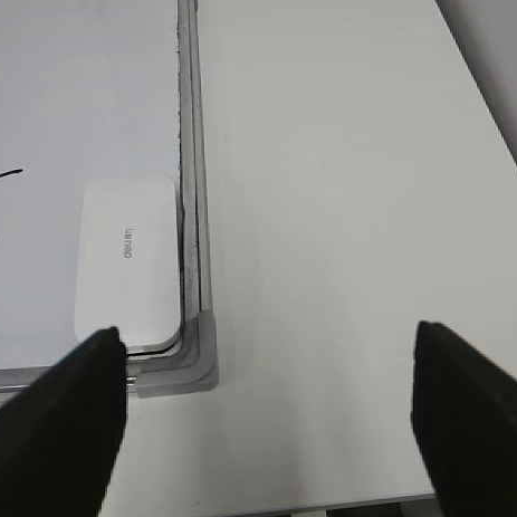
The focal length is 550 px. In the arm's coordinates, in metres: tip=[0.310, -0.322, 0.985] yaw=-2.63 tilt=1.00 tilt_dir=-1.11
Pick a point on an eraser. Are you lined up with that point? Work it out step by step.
Eraser: at (127, 261)
Going straight down, the gripper lands at: (229, 503)
Error right in the image ≈ -0.065 m
Error up in the image ≈ 0.131 m
Image right, in the arm's axes = (cos(yaw), sin(yaw)) = (cos(-2.63), sin(-2.63)) = (-0.872, -0.490)
Image up, in the arm's axes = (-sin(yaw), cos(yaw)) = (0.490, -0.872)
Move = error right × image right + error up × image up = -0.065 × (-0.872, -0.490) + 0.131 × (0.490, -0.872) = (0.121, -0.082) m
New position = tip + move = (0.310, -0.322) + (0.121, -0.082) = (0.431, -0.404) m
Length of the move = √(0.121² + (-0.082)²) = 0.146 m
Lined up (within 0.02 m)? 0.146 ≥ 0.02, so no
